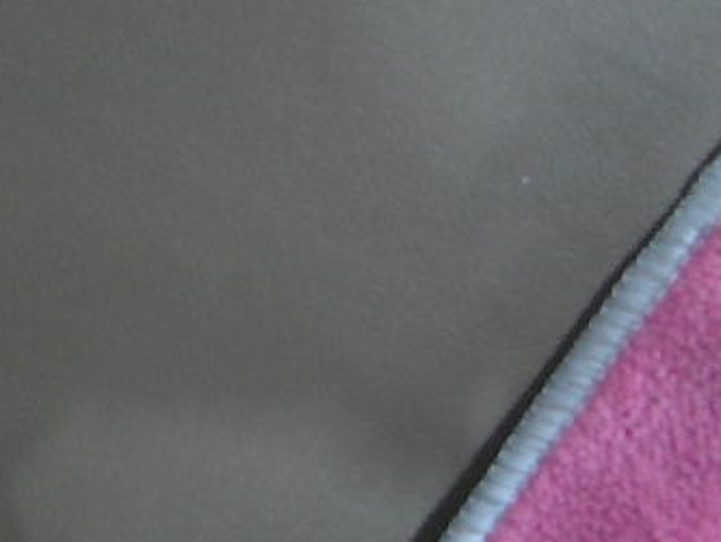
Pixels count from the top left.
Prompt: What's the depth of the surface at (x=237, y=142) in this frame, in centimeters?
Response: 14.7 centimeters or so.

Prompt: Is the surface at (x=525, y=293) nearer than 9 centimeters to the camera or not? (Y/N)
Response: N.

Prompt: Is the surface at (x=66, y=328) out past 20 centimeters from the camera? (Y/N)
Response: N.

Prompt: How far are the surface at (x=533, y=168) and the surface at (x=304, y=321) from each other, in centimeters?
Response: 4.1 centimeters or so.

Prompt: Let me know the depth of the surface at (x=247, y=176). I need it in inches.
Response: 5.8 inches, roughly.

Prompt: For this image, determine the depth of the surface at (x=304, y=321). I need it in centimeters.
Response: Depth: 15.3 centimeters.

